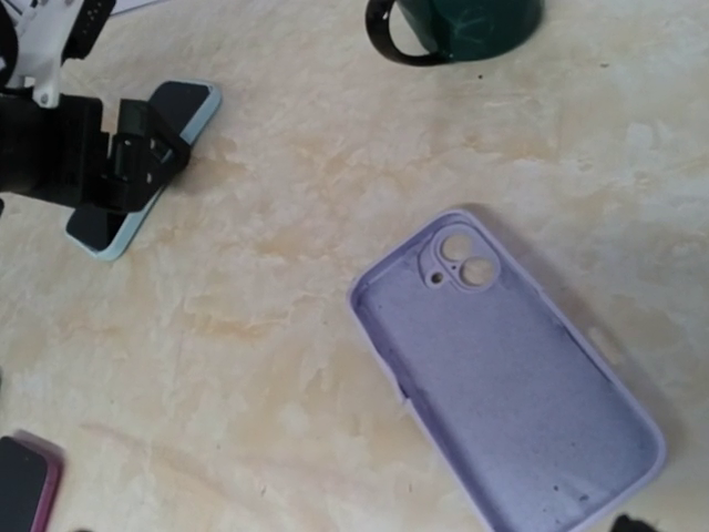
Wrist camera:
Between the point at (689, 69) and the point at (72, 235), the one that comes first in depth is the point at (689, 69).
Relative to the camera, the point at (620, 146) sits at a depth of 0.258m.
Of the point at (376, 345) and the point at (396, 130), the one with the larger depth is the point at (396, 130).
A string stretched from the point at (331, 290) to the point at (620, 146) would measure 0.163m.
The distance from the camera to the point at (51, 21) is 0.295m.
